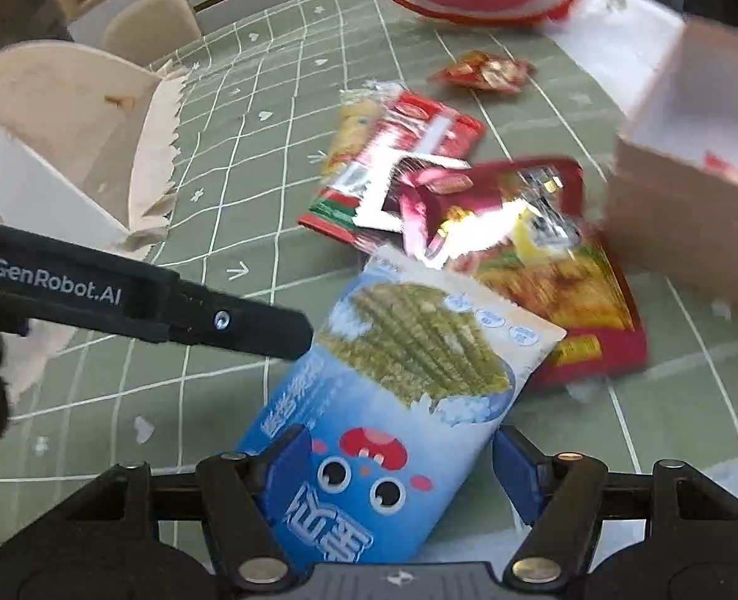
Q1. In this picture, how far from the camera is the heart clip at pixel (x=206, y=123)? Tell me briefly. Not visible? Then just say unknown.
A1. unknown

Q2. Could you tell me how far apart the spot at (x=479, y=548) and the blue seaweed-snack bag at pixel (x=394, y=394) really are? Tell me briefly. Not visible? Then just say unknown.
A2. approx 2.6 inches

Q3. What distance is the spot at (x=559, y=497) from the camera at? Tell me briefly.
A3. Roughly 2.8 inches from the viewpoint.

Q4. How much distance separates the camera from the spot at (x=382, y=405)? Tell me briefly.
A4. 6.0 inches from the camera.

